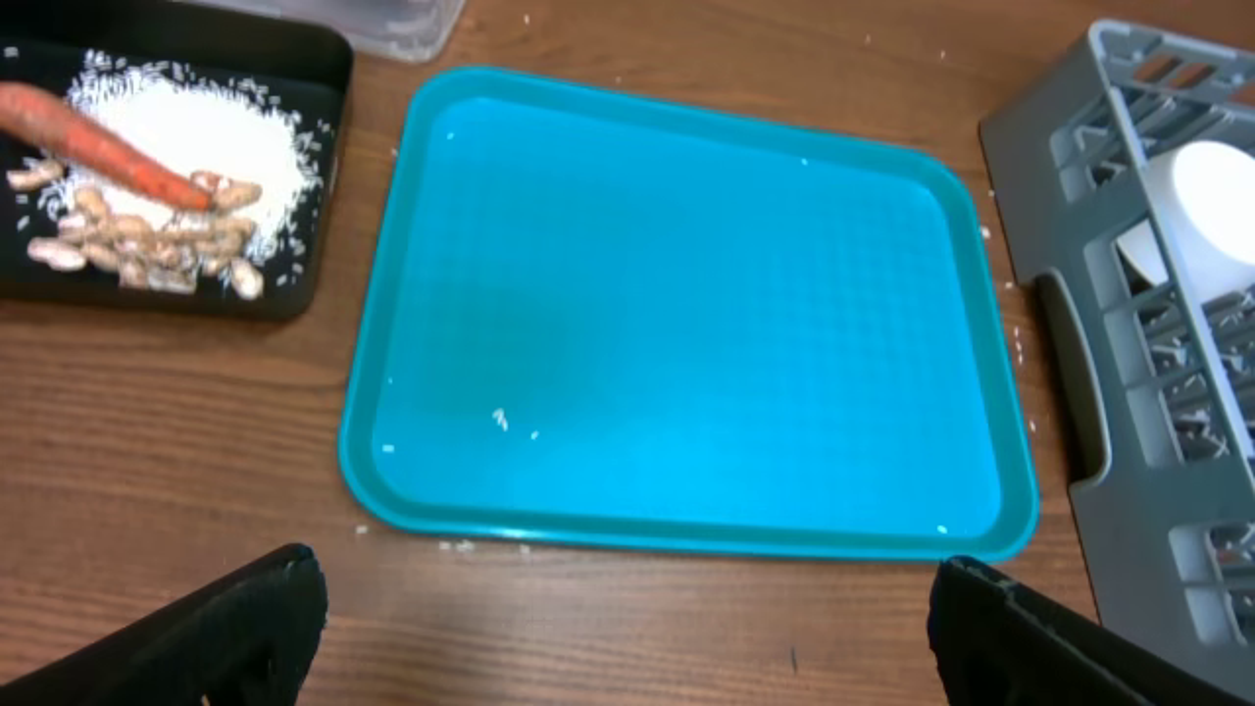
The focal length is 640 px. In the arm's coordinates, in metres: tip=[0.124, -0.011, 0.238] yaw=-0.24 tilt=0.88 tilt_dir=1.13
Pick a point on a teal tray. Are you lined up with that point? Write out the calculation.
Teal tray: pixel (681, 365)
Where the gripper would land if it went straight down: (509, 612)
Gap right in the picture ≈ 0.092 m
Gap up in the picture ≈ 0.141 m
Picture right, in the arm's axes = (cos(yaw), sin(yaw)) = (cos(-0.24), sin(-0.24)) = (0.971, -0.238)
Picture up, in the arm's axes = (-sin(yaw), cos(yaw)) = (0.238, 0.971)
Move = gap right × picture right + gap up × picture up = 0.092 × (0.971, -0.238) + 0.141 × (0.238, 0.971) = (0.123, 0.115) m
New position = tip + move = (0.124, -0.011) + (0.123, 0.115) = (0.247, 0.104) m
Length of the move = √(0.123² + 0.115²) = 0.168 m
Lined up (within 0.02 m)? 0.168 ≥ 0.02, so no
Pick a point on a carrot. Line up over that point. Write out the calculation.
Carrot: pixel (42, 120)
Where the gripper would land if it went straight down: (509, 612)
Gap right in the picture ≈ -0.261 m
Gap up in the picture ≈ 0.234 m
Picture right, in the arm's axes = (cos(yaw), sin(yaw)) = (cos(-0.24), sin(-0.24)) = (0.971, -0.238)
Picture up, in the arm's axes = (-sin(yaw), cos(yaw)) = (0.238, 0.971)
Move = gap right × picture right + gap up × picture up = -0.261 × (0.971, -0.238) + 0.234 × (0.238, 0.971) = (-0.198, 0.289) m
New position = tip + move = (0.124, -0.011) + (-0.198, 0.289) = (-0.074, 0.278) m
Length of the move = √((-0.198)² + 0.289²) = 0.350 m
Already lined up (within 0.02 m)? 0.350 ≥ 0.02, so no
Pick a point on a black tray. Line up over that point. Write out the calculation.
Black tray: pixel (289, 55)
Where the gripper would land if it went straight down: (509, 612)
Gap right in the picture ≈ -0.161 m
Gap up in the picture ≈ 0.314 m
Picture right, in the arm's axes = (cos(yaw), sin(yaw)) = (cos(-0.24), sin(-0.24)) = (0.971, -0.238)
Picture up, in the arm's axes = (-sin(yaw), cos(yaw)) = (0.238, 0.971)
Move = gap right × picture right + gap up × picture up = -0.161 × (0.971, -0.238) + 0.314 × (0.238, 0.971) = (-0.082, 0.343) m
New position = tip + move = (0.124, -0.011) + (-0.082, 0.343) = (0.042, 0.332) m
Length of the move = √((-0.082)² + 0.343²) = 0.353 m
Already lined up (within 0.02 m)? 0.353 ≥ 0.02, so no
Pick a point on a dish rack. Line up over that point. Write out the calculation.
Dish rack: pixel (1191, 571)
Where the gripper would land if it went straight down: (509, 612)
Gap right in the picture ≈ 0.366 m
Gap up in the picture ≈ 0.023 m
Picture right, in the arm's axes = (cos(yaw), sin(yaw)) = (cos(-0.24), sin(-0.24)) = (0.971, -0.238)
Picture up, in the arm's axes = (-sin(yaw), cos(yaw)) = (0.238, 0.971)
Move = gap right × picture right + gap up × picture up = 0.366 × (0.971, -0.238) + 0.023 × (0.238, 0.971) = (0.361, -0.065) m
New position = tip + move = (0.124, -0.011) + (0.361, -0.065) = (0.485, -0.076) m
Length of the move = √(0.361² + (-0.065)²) = 0.367 m
Already lined up (within 0.02 m)? 0.367 ≥ 0.02, so no
